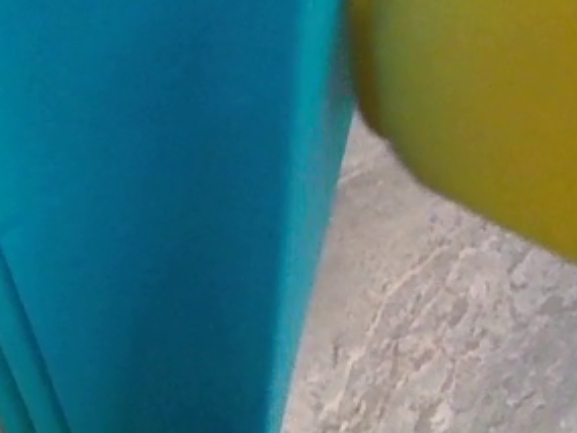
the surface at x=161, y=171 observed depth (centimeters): 6.9
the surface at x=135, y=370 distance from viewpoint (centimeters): 7.6
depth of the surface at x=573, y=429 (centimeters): 15.2
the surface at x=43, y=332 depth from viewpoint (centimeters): 7.4
